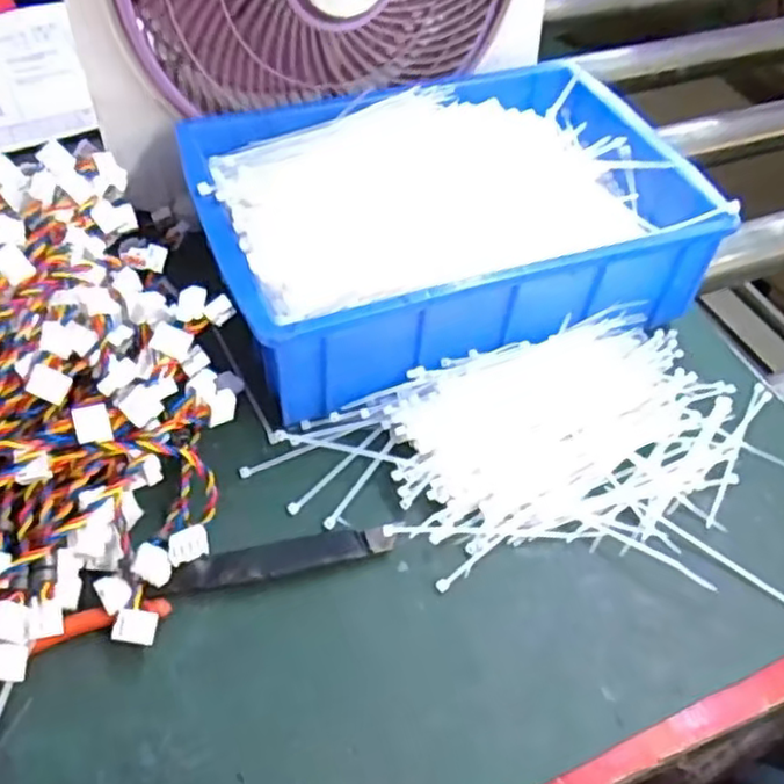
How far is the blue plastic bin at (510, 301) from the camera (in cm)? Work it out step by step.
Opposite edges: (229, 295), (699, 170)
Real size ≈ 31.4 cm
Size in the image = √((699 - 229)² + (295 - 170)²) = 486 px
Focal length ≈ 790 px
Depth = focal length × real size / size in the image = 790 × 31.4 / 486 = 51.0 cm
